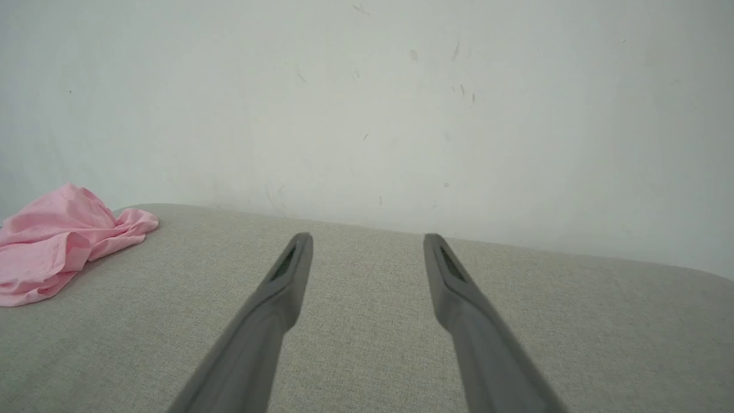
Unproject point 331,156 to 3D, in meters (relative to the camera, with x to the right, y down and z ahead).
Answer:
(-0.071, -0.098, 0.581)

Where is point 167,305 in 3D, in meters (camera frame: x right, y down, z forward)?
(-0.218, 0.108, 0.315)

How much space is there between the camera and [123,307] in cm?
31.5

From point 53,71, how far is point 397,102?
84.0cm

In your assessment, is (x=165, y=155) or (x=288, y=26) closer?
(x=288, y=26)

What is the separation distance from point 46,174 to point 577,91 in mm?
1396

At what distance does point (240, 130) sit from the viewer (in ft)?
1.994

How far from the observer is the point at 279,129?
0.580 metres

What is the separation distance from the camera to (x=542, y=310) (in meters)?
0.308

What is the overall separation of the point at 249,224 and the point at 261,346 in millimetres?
456

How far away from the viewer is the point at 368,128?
530 millimetres

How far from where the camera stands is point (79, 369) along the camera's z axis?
25.3 cm

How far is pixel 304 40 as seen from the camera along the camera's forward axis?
485mm

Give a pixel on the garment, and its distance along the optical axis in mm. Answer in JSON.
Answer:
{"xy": [57, 244], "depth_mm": 356}

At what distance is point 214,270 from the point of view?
371 millimetres

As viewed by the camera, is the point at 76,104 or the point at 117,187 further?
the point at 117,187

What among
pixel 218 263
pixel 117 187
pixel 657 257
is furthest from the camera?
pixel 117 187

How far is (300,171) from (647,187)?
0.614 m
